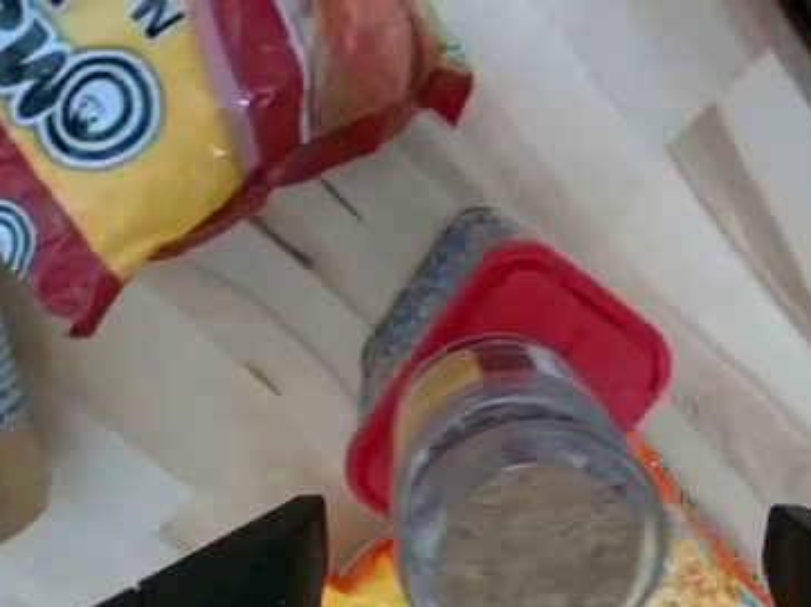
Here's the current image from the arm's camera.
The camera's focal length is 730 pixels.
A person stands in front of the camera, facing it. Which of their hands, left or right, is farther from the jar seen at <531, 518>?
right

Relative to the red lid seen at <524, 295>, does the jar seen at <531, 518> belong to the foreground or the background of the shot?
the foreground

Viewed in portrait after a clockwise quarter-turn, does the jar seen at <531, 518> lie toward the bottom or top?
bottom

